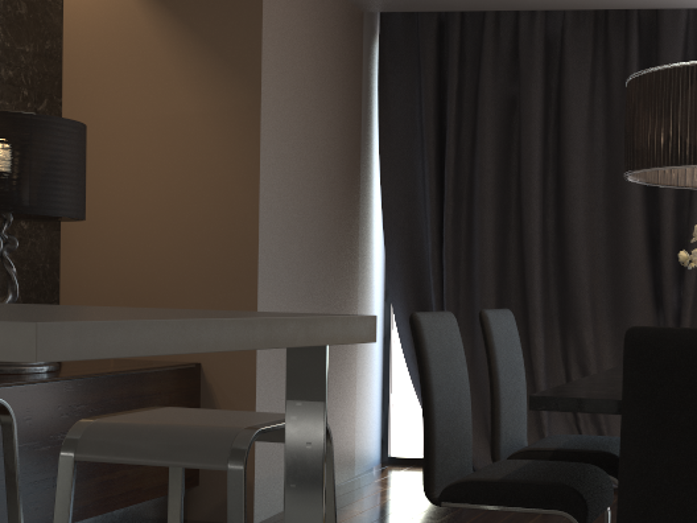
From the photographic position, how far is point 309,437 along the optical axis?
70.4 inches

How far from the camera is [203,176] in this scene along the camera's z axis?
17.1ft

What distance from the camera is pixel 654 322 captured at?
615 centimetres

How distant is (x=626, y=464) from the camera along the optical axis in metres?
2.68

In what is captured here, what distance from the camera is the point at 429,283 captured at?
6.60 m

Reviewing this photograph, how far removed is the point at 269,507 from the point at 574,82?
109 inches

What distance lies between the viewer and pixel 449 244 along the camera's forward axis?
6397 millimetres

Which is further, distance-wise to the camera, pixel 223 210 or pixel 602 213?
pixel 602 213

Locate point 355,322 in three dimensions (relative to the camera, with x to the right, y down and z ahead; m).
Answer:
(0.01, 0.09, 1.71)

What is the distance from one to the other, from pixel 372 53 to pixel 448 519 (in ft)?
8.87

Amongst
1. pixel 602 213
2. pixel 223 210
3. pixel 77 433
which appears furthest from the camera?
pixel 602 213

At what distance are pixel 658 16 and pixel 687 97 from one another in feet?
9.76

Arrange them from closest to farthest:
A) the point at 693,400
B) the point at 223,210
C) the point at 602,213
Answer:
the point at 693,400, the point at 223,210, the point at 602,213

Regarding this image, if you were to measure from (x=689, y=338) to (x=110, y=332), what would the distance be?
5.34 ft

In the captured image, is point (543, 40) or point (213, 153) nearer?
point (213, 153)

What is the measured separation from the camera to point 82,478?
4.45 metres

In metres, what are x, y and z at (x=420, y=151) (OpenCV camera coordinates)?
(0.41, -0.62, 6.61)

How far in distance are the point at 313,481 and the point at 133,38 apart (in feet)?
12.8

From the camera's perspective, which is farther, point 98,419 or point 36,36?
point 36,36

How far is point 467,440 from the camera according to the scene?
371 cm

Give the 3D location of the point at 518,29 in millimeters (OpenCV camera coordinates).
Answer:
(924, -1263, 6337)

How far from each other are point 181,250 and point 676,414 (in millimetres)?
3035

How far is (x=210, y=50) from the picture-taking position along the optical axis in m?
5.21
